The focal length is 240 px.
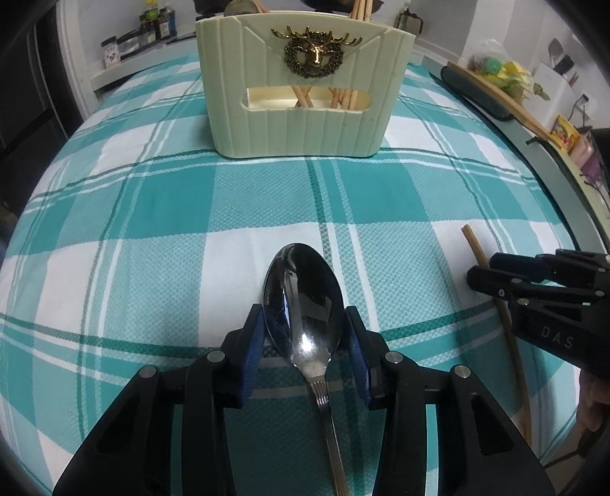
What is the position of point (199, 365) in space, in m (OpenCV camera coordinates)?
(-0.036, 0.040, 0.071)

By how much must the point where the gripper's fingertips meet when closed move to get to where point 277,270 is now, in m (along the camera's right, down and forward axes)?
(-0.012, -0.026, -0.015)

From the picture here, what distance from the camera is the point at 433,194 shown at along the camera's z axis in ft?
0.61

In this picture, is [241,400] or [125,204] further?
[125,204]

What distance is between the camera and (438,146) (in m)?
0.23

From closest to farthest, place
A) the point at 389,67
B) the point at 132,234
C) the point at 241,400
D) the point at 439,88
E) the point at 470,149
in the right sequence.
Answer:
the point at 241,400 → the point at 389,67 → the point at 132,234 → the point at 470,149 → the point at 439,88

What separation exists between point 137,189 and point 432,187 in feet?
0.89

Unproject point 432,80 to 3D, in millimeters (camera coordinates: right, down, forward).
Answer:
(350, -467, 438)

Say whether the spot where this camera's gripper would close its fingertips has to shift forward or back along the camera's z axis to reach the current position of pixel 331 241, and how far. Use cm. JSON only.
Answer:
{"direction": "forward", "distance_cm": 2.0}

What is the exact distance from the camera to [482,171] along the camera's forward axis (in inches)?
8.77

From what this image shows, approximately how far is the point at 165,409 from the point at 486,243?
0.803 ft

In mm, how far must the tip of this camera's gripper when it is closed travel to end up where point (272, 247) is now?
45

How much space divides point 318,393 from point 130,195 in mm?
208

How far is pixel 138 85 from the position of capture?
329 mm

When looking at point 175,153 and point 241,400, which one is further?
point 175,153

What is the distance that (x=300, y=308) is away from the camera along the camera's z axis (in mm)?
105

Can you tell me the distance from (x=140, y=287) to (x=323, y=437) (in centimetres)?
13.9

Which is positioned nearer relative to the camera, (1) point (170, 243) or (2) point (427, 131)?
(1) point (170, 243)

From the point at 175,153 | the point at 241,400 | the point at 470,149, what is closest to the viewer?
the point at 241,400

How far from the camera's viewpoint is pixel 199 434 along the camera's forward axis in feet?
0.14

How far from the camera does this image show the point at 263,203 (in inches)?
6.44

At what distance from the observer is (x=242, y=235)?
149 mm

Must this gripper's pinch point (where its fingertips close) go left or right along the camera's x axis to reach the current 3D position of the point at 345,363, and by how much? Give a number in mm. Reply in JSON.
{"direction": "right", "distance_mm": 23}

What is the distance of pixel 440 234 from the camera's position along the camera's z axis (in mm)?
163

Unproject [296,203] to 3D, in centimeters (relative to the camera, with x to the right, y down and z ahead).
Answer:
(-0.4, -3.5, 16.5)

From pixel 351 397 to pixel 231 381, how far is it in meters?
0.07

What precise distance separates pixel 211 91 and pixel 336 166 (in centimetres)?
11.9
